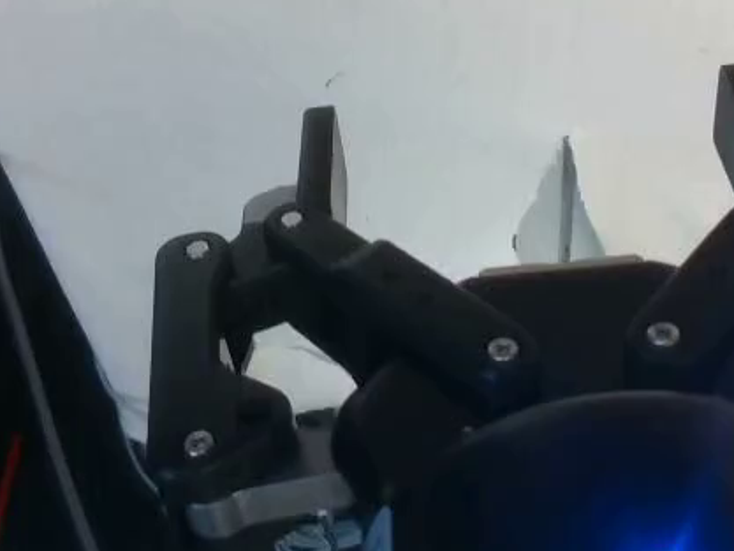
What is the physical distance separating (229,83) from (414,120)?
0.395 ft

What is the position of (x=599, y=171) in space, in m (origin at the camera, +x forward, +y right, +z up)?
(0.723, 0.158, 0.071)

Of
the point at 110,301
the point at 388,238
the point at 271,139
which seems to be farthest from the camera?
the point at 110,301

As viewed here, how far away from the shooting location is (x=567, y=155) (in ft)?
2.34

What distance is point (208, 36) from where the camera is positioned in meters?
0.65

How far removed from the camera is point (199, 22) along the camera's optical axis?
63.9 cm

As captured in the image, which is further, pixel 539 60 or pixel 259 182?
pixel 259 182

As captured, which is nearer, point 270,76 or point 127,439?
point 270,76

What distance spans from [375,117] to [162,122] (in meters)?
0.14

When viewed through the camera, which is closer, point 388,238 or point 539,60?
point 539,60

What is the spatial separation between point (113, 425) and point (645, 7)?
0.72 meters

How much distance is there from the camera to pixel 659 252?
2.560 ft

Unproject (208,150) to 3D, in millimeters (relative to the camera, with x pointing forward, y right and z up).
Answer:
(721, -106, 84)

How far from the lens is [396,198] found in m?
0.75

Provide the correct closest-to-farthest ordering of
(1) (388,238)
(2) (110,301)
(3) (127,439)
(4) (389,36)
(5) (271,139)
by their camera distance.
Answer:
(4) (389,36), (5) (271,139), (1) (388,238), (2) (110,301), (3) (127,439)

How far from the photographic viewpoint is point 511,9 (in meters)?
0.62

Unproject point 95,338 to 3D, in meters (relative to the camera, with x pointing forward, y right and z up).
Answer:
(0.893, -0.223, -0.052)

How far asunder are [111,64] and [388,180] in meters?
0.20

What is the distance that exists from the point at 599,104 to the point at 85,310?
17.24 inches

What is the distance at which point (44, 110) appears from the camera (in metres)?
0.70

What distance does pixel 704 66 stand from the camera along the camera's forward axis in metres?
0.65

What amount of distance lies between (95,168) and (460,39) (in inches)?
10.58

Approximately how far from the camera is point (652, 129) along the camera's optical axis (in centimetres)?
69.2
